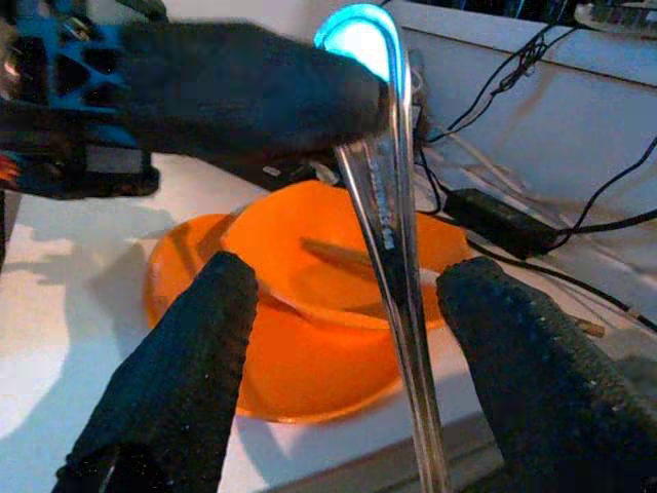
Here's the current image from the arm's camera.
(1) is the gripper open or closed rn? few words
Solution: open, fingers spread apart
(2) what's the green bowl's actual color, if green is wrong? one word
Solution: orange
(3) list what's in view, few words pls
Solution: orange bowl and dish, long shiny object, black cables, black gripper fingers
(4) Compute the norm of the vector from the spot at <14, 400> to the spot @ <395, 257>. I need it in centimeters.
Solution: roughly 24.2 cm
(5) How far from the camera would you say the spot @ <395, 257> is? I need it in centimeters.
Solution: roughly 10.1 cm
